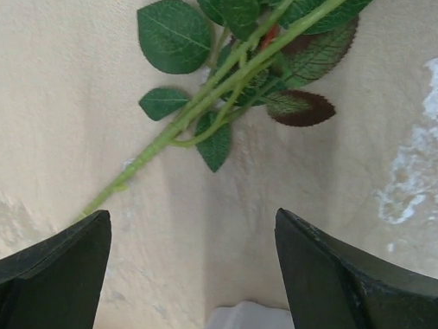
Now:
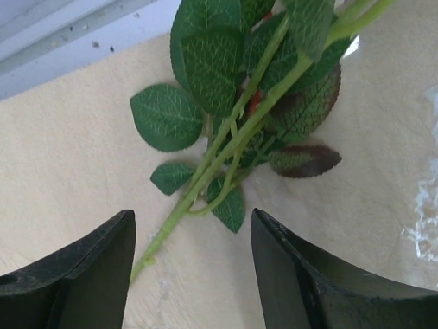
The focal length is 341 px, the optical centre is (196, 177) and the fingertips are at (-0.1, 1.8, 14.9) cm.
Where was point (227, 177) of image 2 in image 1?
[221, 113]
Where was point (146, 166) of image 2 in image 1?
[137, 88]
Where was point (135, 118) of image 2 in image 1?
[140, 31]
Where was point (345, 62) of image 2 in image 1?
[364, 17]
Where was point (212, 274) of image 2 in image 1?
[180, 211]
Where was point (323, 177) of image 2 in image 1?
[313, 128]
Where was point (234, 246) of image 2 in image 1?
[209, 185]
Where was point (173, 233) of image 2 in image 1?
[149, 163]
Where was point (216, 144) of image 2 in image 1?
[219, 74]
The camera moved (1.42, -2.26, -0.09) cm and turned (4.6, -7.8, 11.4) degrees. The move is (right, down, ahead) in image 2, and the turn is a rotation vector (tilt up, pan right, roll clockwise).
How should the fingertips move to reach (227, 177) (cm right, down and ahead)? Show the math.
Same point in image 1: (221, 113)
Lens distortion: small
Corrected for the turn = (221, 113) rotated by (-4.6, 7.8, -11.4) degrees = (257, 132)
Shift in y = 132 - 177 = -45 px
Pixels from centre = 132 - 177 = -45 px
Depth = (focal length · move down - pixels from centre · move ahead) / shift = (341 · (-2.26) - (-45) · (-0.09)) / (-45) = (-770.66 - 4.05) / (-45) = -774.71 / (-45) = 17.2 cm
Right of the camera = (x - centre x) · depth / focal length = (227 - 196) · 17.2 / 341 = 1.6 cm
Down from the camera = (y - centre y) · depth / focal length = (177 - 177) · 17.2 / 341 = 0.0 cm
From the fingertips = (right, down, depth) - fingertips = (1.6, 0.0, 17.2) - (-0.1, 1.8, 14.9) = (1.7, -1.8, 2.3) cm
Between the fingers? no
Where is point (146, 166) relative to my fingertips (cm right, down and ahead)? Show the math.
Same point in image 1: (137, 88)
Lens distortion: small
Corrected for the turn = (137, 88) rotated by (-4.6, 7.8, -11.4) degrees = (171, 126)
Shift in y = 126 - 166 = -40 px
Pixels from centre = 126 - 177 = -51 px
Depth = (focal length · move down - pixels from centre · move ahead) / shift = (341 · (-2.26) - (-51) · (-0.09)) / (-40) = (-770.66 - 4.59) / (-40) = -775.25 / (-40) = 19.4 cm
Right of the camera = (x - centre x) · depth / focal length = (146 - 196) · 19.4 / 341 = -2.8 cm
Down from the camera = (y - centre y) · depth / focal length = (166 - 177) · 19.4 / 341 = -0.6 cm
From the fingertips = (right, down, depth) - fingertips = (-2.8, -0.6, 19.4) - (-0.1, 1.8, 14.9) = (-2.7, -2.4, 4.5) cm
Between the fingers? no
